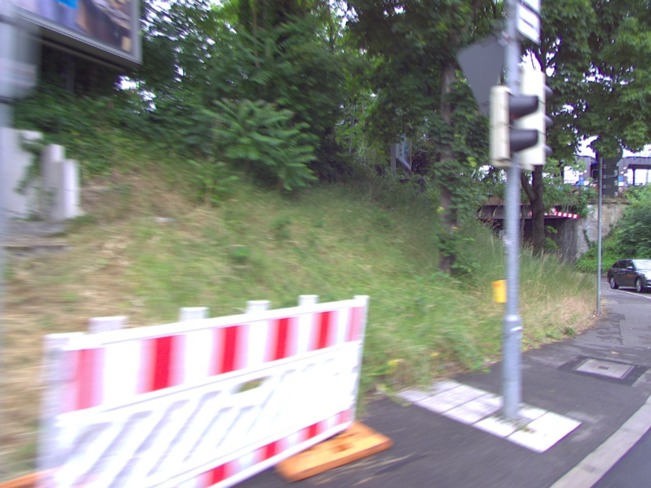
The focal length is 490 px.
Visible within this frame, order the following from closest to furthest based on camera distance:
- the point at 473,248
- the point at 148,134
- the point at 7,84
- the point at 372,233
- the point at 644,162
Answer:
the point at 7,84
the point at 148,134
the point at 372,233
the point at 473,248
the point at 644,162

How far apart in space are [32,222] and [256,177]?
378cm

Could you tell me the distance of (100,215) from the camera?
22.3 ft

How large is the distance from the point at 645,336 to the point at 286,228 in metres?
6.69

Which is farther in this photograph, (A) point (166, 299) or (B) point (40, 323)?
(A) point (166, 299)

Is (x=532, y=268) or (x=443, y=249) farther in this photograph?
(x=532, y=268)

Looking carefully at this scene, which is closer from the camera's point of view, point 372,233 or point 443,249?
point 443,249

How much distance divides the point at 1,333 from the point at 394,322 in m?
4.24

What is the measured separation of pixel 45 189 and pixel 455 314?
20.2 ft

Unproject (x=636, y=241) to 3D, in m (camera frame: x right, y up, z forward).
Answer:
(21.56, 0.17, 33.31)

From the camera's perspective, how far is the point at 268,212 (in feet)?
28.7

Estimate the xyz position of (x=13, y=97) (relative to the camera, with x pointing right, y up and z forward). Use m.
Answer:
(-1.39, 0.63, 2.21)

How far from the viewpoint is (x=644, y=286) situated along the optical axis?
2071 centimetres

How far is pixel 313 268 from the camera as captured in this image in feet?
24.3

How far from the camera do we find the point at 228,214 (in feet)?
25.4

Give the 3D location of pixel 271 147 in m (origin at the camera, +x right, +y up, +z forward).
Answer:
(-0.97, 1.69, 8.89)

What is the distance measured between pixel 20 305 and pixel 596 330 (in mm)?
9326

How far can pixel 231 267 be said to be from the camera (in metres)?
6.50

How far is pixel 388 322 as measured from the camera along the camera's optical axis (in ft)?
20.9

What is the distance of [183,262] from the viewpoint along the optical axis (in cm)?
603

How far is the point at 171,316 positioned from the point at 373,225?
609cm

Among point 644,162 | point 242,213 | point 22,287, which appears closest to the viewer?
point 22,287

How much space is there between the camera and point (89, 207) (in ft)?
22.9
